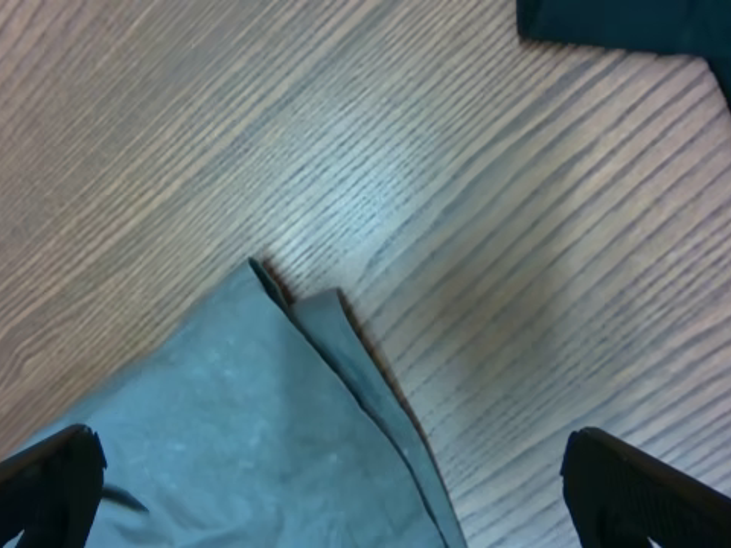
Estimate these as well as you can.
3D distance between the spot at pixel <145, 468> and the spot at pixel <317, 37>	9.7 inches
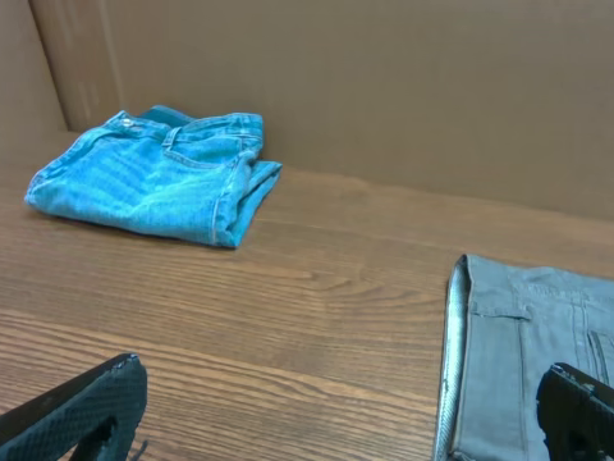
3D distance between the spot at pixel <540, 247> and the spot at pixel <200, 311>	15.5 inches
